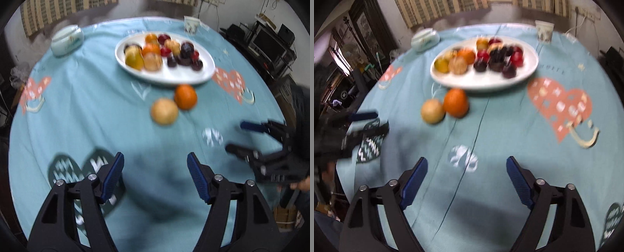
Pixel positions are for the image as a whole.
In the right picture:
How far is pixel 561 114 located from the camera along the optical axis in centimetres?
15.4

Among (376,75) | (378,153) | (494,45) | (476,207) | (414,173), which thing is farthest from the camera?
(376,75)

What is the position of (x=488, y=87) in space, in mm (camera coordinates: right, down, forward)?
(33, -62, 176)

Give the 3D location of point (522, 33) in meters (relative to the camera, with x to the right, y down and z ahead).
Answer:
(0.219, -0.374, 0.329)

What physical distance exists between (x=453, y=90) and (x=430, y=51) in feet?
1.132

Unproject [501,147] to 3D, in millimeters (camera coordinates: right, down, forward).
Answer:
(47, 29, 160)

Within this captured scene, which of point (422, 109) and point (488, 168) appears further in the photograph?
point (422, 109)

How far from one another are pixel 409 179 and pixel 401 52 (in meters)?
1.257

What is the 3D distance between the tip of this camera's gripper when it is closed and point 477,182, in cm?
4.1

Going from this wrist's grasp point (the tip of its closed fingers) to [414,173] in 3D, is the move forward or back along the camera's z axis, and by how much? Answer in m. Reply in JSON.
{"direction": "back", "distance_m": 0.050}

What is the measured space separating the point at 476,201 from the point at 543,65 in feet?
1.037

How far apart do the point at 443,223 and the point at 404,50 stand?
128.7 cm

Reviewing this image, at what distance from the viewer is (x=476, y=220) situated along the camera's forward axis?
11.7cm

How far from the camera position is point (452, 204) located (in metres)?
0.133

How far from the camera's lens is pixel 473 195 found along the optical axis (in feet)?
0.445

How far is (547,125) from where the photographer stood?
0.509 feet

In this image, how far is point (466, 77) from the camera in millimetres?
239

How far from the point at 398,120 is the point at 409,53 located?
1.392 feet

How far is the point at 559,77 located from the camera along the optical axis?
0.190 metres

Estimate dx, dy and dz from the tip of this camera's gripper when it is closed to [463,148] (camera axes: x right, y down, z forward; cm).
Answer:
(-0.7, -0.5, 4.3)

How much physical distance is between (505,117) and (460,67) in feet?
0.469

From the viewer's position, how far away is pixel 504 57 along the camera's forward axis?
0.196m

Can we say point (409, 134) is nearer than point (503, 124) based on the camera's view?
No

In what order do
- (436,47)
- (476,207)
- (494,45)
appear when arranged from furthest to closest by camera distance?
(436,47), (494,45), (476,207)

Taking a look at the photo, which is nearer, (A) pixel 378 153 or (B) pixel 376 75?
(A) pixel 378 153

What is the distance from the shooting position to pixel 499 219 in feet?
0.365

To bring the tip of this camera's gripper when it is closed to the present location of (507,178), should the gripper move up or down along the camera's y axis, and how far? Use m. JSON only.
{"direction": "down", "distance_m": 0.030}
